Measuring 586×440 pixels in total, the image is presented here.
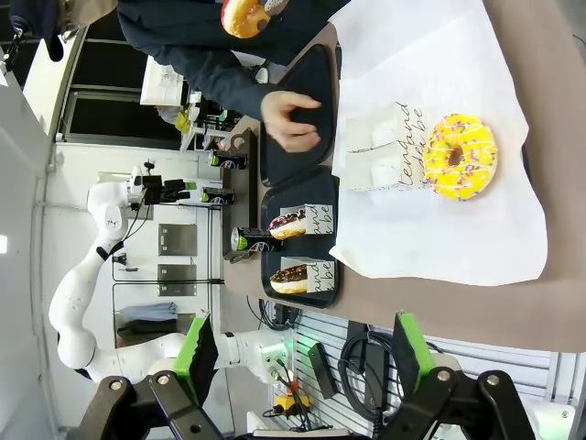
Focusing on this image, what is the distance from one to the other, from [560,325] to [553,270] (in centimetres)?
5.5

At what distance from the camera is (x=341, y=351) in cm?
75.7

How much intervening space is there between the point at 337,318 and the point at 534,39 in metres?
0.735

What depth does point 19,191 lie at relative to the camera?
3.057 meters

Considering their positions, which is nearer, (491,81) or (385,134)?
(491,81)

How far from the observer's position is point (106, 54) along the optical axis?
4138 mm

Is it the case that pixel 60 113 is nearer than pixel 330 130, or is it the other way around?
pixel 330 130

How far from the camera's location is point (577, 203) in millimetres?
227

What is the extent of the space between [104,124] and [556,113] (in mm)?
5241

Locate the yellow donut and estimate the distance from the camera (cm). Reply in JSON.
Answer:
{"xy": [461, 156], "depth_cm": 31.5}

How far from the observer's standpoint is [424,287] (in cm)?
40.5

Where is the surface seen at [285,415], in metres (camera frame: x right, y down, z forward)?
(-0.027, 0.602, 0.938)

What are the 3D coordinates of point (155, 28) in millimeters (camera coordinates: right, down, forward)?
(-321, -458, 626)

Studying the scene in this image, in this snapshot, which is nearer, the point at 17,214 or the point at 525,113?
the point at 525,113

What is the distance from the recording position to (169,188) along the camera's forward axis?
974mm

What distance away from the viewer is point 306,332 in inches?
37.23

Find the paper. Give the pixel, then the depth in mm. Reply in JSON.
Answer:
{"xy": [429, 238], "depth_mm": 379}

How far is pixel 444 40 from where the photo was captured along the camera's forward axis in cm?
34.9

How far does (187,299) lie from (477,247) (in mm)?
4867
